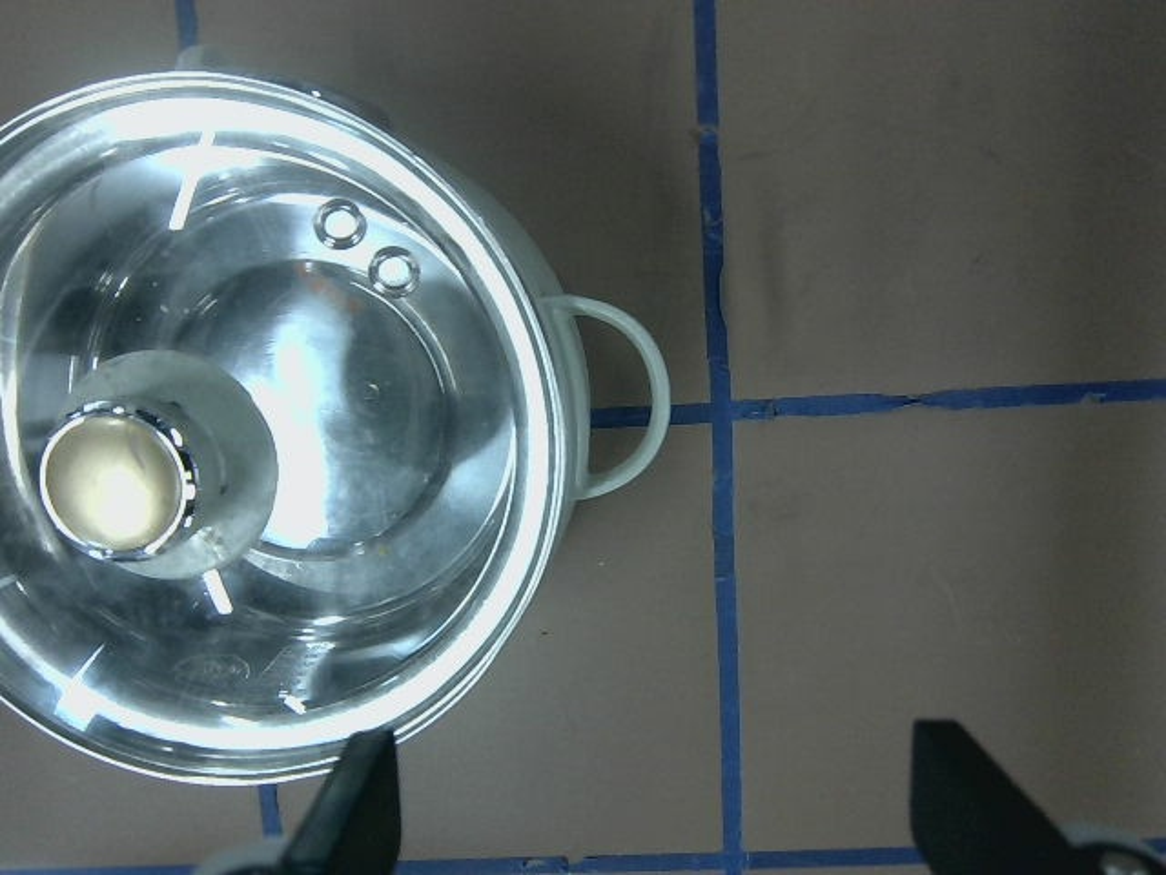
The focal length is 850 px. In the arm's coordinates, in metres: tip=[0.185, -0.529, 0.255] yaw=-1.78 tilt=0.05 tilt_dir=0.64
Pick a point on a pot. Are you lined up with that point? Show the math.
Pot: pixel (294, 369)
Spot straight below the gripper: (632, 513)
Offset right in the picture ≈ -0.144 m
Offset up in the picture ≈ 0.074 m
Picture right, in the arm's axes = (cos(yaw), sin(yaw)) = (cos(-1.78), sin(-1.78)) = (-0.208, -0.978)
Picture up, in the arm's axes = (-sin(yaw), cos(yaw)) = (0.978, -0.208)
Move = offset right × picture right + offset up × picture up = -0.144 × (-0.208, -0.978) + 0.074 × (0.978, -0.208) = (0.102, 0.125) m
Target = tip + move = (0.185, -0.529) + (0.102, 0.125) = (0.287, -0.404) m
Distance to move = √(0.102² + 0.125²) = 0.161 m
Lined up (within 0.02 m)? 0.161 ≥ 0.02, so no
